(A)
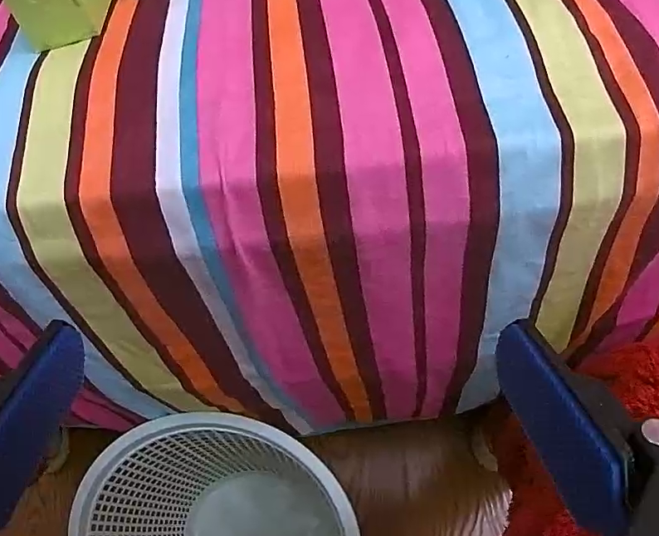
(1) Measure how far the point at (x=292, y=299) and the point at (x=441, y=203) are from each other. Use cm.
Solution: 9.2
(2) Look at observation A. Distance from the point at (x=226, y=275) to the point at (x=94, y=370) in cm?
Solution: 15.1
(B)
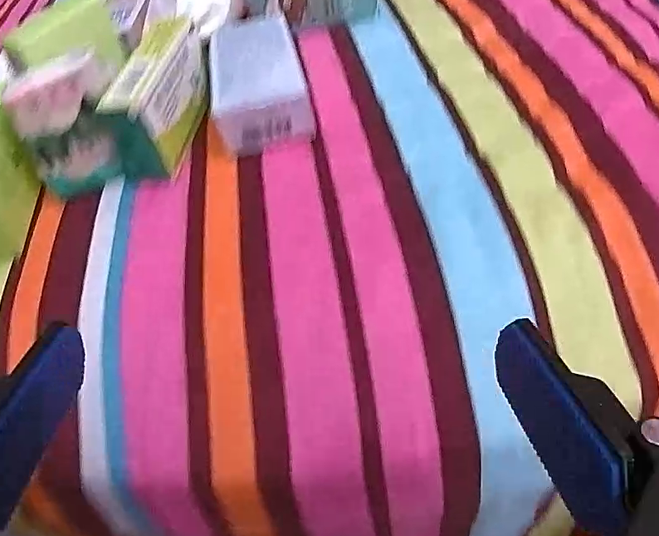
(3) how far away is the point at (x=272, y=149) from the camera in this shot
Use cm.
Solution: 25.2
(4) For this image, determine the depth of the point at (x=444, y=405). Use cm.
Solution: 17.9
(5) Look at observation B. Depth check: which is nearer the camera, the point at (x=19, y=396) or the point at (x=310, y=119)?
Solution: point at (x=19, y=396)
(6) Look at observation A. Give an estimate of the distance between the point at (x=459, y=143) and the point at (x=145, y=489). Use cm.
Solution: 44.8
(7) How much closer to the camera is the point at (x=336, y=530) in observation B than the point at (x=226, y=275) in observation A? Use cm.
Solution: 5.9
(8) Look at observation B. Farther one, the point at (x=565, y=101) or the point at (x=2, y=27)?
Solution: point at (x=2, y=27)
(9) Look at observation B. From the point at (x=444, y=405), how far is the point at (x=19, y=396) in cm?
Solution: 14.1
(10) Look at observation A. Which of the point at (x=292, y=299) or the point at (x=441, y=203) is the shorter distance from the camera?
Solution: point at (x=441, y=203)
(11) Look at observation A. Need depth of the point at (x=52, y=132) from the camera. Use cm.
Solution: 22.9
